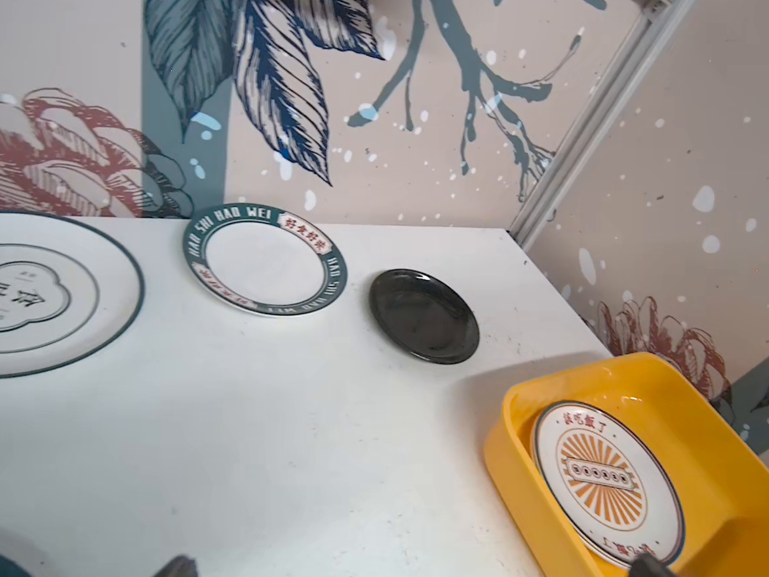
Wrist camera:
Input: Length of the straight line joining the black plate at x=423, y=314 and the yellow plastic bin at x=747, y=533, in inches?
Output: Approximately 17.7 in.
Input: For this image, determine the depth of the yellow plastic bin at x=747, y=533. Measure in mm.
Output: Approximately 516 mm.
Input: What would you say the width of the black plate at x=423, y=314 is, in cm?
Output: Approximately 14.9 cm.
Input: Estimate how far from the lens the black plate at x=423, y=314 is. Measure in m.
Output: Approximately 0.573 m.
